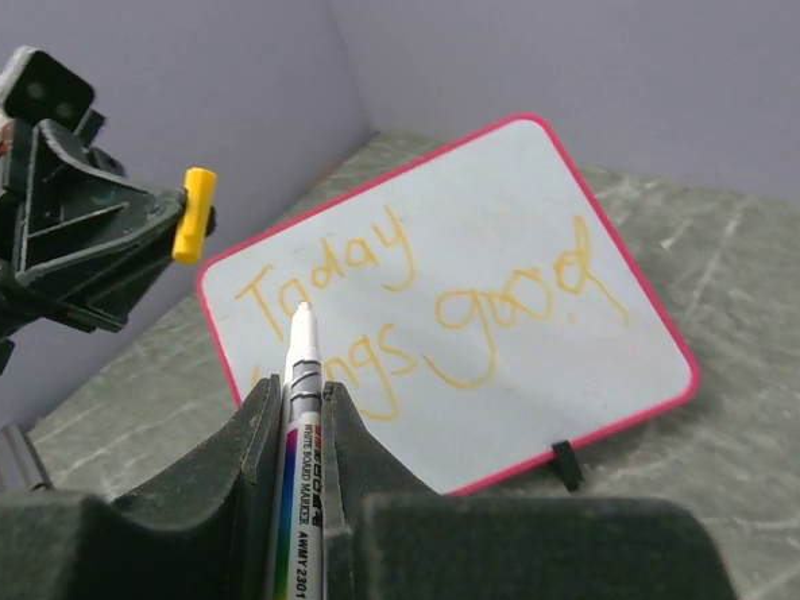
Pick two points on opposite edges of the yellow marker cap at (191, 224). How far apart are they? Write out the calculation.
Physical size ≈ 3.9 cm
Opposite edges: (185, 263), (202, 169)
Size in the image = sqrt((202 - 185)^2 + (263 - 169)^2) = 96 px
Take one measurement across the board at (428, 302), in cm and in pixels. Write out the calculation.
Physical size ≈ 27.6 cm
Opposite edges: (372, 183), (509, 474)
Size in the image = sqrt((509 - 372)^2 + (474 - 183)^2) = 322 px
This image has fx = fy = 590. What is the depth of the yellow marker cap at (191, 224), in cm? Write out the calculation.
Depth = focal length * physical size / size in the image = 590 * 3.9 / 96 = 24.0 cm
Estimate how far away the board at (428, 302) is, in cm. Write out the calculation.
Depth = focal length * physical size / size in the image = 590 * 27.6 / 322 = 50.6 cm
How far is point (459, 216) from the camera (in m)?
0.509
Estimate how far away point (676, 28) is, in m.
0.527
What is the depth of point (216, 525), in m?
0.062
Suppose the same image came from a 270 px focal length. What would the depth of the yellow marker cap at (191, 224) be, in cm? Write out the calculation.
Depth = focal length * physical size / size in the image = 270 * 3.9 / 96 = 11.0 cm
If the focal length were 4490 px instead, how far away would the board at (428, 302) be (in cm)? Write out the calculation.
Depth = focal length * physical size / size in the image = 4490 * 27.6 / 322 = 384.9 cm
